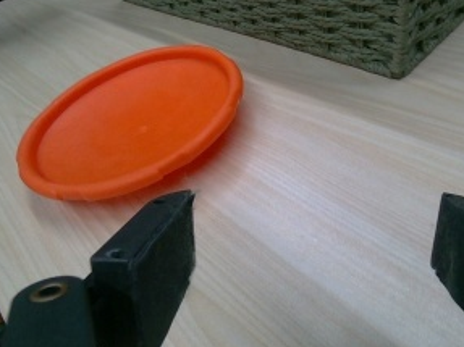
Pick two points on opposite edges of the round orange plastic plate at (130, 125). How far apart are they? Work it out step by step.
True size ≈ 14.5 cm
Edges: (22, 178), (239, 70)
Size in the image = √((239 − 22)² + (178 − 70)²) = 242 px
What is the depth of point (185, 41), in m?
0.325
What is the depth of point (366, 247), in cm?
15.8
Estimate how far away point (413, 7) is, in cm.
19.9
